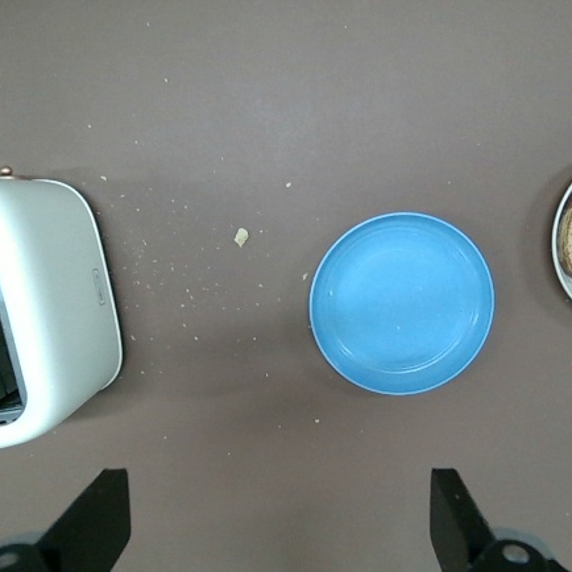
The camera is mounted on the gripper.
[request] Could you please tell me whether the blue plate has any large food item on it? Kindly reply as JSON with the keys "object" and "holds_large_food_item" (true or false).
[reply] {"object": "blue plate", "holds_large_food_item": false}
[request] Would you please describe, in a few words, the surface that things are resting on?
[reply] A plain grey-brown surface scattered with crumbs
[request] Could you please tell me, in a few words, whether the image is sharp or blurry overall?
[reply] Reasonably sharp overall
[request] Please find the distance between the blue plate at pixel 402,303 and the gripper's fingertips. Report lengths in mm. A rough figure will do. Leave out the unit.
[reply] 419
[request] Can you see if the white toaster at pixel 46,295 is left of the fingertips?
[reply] Yes
